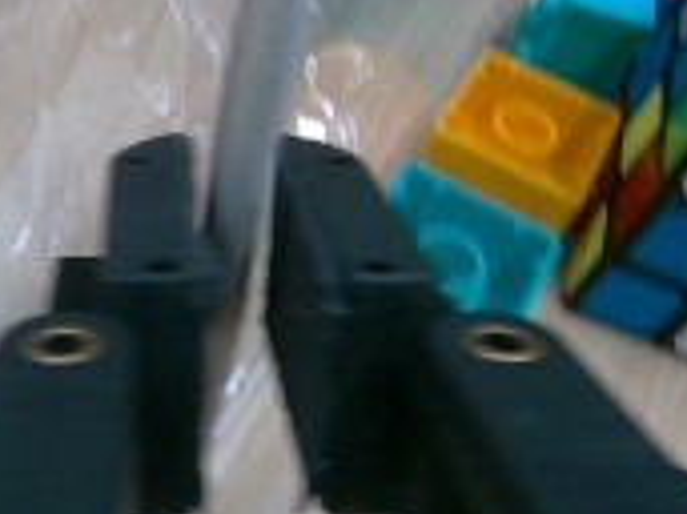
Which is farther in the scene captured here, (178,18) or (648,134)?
(178,18)

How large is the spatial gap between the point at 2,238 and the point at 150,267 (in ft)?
0.313

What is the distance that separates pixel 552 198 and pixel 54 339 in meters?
0.128

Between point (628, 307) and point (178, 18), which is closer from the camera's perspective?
point (628, 307)

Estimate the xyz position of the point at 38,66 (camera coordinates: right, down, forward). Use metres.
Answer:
(-0.072, -0.045, 0.195)

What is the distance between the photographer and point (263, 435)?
154mm

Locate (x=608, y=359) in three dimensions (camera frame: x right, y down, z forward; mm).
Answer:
(52, 20, 188)

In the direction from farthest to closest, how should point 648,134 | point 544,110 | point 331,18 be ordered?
point 331,18 > point 544,110 > point 648,134

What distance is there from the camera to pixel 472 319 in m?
0.082

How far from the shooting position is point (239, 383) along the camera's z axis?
6.19 inches

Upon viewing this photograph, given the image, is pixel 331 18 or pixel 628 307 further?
pixel 331 18

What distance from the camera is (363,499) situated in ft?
0.289

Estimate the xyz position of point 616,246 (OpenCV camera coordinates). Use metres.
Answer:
(0.050, -0.002, 0.177)

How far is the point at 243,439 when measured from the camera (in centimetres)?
15.3

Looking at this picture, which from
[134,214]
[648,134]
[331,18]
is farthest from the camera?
[331,18]

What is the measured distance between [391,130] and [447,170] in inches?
1.34

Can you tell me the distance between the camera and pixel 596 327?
0.192m

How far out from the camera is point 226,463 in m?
0.149

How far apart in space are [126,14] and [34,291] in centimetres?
9.0

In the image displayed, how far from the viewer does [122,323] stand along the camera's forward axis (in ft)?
0.254

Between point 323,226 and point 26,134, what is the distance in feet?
0.378

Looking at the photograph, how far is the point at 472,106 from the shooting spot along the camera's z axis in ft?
0.648

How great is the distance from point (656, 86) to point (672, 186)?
3.5cm
